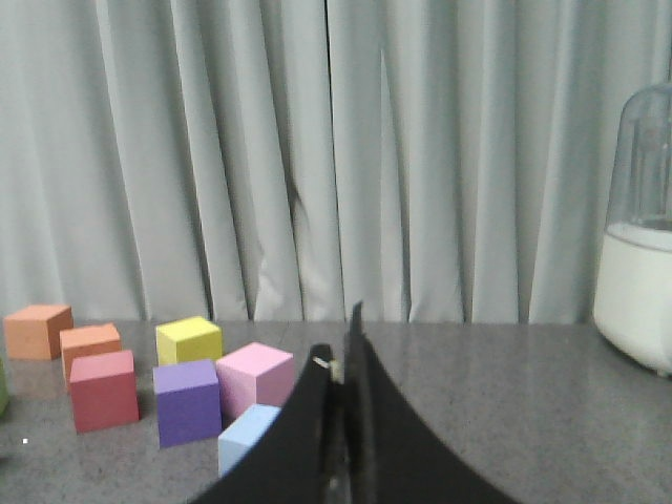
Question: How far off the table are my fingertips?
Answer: About 9.8 in.

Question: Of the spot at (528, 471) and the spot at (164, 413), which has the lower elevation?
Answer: The spot at (528, 471).

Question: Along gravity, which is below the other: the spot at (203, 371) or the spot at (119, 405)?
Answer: The spot at (119, 405).

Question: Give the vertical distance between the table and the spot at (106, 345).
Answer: About 2.1 in.

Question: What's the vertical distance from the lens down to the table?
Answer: About 12.0 in.

